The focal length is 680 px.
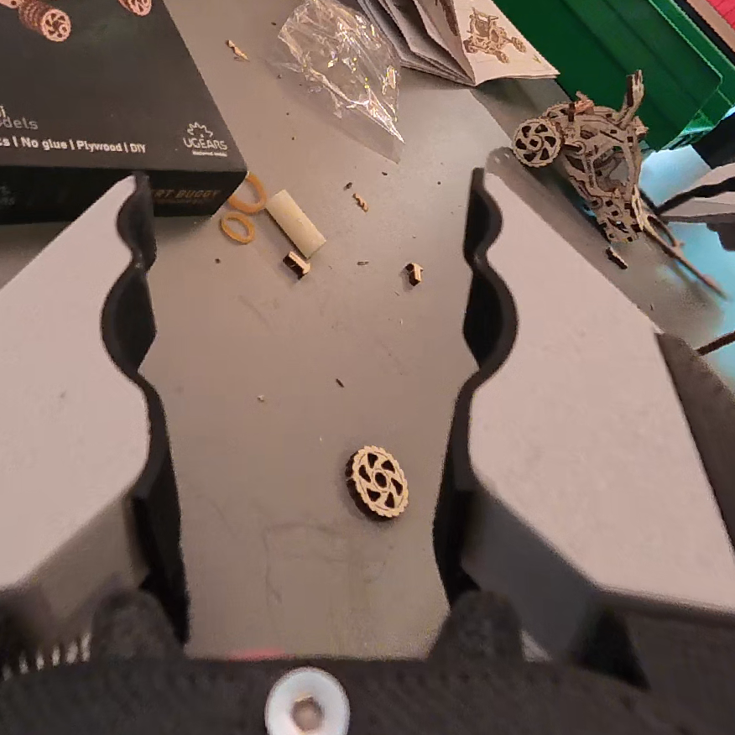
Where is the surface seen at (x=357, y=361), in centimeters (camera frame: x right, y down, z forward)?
(-0.5, -0.5, 23.7)

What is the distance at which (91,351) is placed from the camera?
0.280 ft

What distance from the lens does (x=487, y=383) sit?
3.36 inches

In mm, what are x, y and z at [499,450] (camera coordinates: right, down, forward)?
(14, 8, 78)

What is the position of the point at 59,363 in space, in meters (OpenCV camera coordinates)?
(-0.039, -0.001, 0.084)

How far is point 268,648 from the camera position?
168 mm

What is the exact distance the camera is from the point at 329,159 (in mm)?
288

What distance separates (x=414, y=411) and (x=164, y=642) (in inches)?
7.35

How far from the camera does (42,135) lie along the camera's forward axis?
0.159 m

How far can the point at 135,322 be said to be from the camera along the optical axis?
0.331ft

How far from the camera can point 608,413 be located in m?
0.083

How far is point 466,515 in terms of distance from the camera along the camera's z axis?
7.6 cm

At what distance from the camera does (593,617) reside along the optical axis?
0.068m
